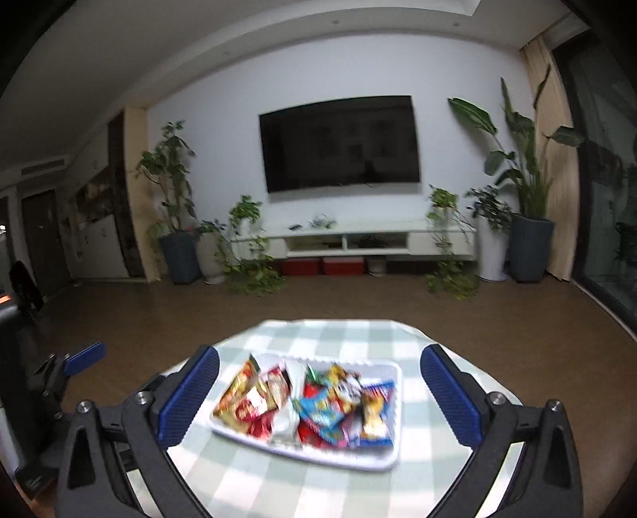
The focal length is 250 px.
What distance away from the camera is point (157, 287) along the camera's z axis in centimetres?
232.5

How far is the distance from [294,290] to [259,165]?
3.875 feet

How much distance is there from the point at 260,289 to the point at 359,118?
1.629 metres

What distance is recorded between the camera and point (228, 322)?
1.537m

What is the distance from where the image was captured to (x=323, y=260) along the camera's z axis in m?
2.103

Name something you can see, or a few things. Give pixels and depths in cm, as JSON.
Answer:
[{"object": "tray", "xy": [382, 458], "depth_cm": 22.8}]

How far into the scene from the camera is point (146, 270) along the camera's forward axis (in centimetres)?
247.8

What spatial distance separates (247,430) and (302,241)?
1.931m

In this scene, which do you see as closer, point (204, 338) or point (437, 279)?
point (204, 338)

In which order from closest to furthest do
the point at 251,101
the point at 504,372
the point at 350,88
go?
1. the point at 504,372
2. the point at 350,88
3. the point at 251,101

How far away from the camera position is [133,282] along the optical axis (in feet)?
8.510

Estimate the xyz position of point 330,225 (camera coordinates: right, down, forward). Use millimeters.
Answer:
(93, -433, 2032)

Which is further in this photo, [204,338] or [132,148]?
[132,148]

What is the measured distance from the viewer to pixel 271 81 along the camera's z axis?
170.4 cm

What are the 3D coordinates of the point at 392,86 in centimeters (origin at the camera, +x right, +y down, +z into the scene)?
(61.7, -160.3, 153.5)

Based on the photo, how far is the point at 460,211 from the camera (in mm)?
1747

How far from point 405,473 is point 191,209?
2570mm

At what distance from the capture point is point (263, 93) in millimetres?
1763
